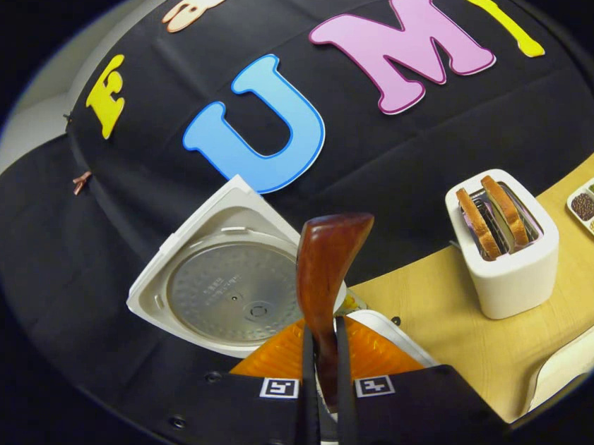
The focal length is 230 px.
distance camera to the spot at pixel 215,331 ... 26.6 centimetres
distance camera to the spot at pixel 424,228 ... 50.8 centimetres
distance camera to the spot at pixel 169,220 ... 61.0 centimetres
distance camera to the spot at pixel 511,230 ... 17.1 centimetres
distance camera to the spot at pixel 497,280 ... 16.9 centimetres
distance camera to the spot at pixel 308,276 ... 9.6 centimetres
